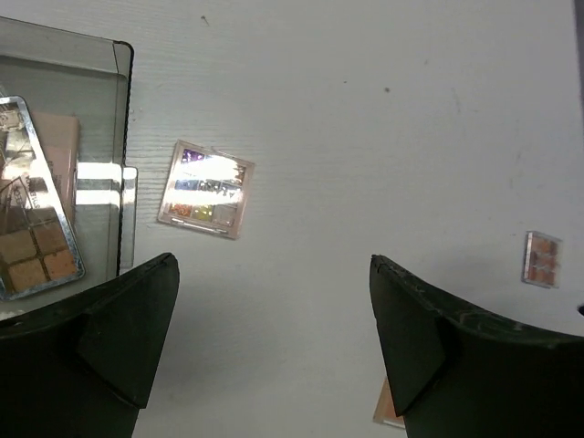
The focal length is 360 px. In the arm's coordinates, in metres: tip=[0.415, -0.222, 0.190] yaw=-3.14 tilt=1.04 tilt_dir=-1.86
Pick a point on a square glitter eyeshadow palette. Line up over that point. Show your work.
Square glitter eyeshadow palette: at (207, 187)
Spot straight below the gripper: (190, 258)
Offset right in the image ≈ 0.013 m
Offset up in the image ≈ 0.062 m
Image right, in the arm's axes = (cos(yaw), sin(yaw)) = (cos(-3.14), sin(-3.14)) = (-1.000, -0.002)
Image up, in the arm's axes = (-sin(yaw), cos(yaw)) = (0.002, -1.000)
Move = offset right * image right + offset up * image up = 0.013 * (-1.000, -0.002) + 0.062 * (0.002, -1.000) = (-0.013, -0.062) m
New position = tip + move = (0.415, -0.222) + (-0.013, -0.062) = (0.402, -0.284) m
Length of the move = sqrt((-0.013)^2 + (-0.062)^2) = 0.063 m
Lined up before moving (within 0.02 m)? 0.063 >= 0.02, so no
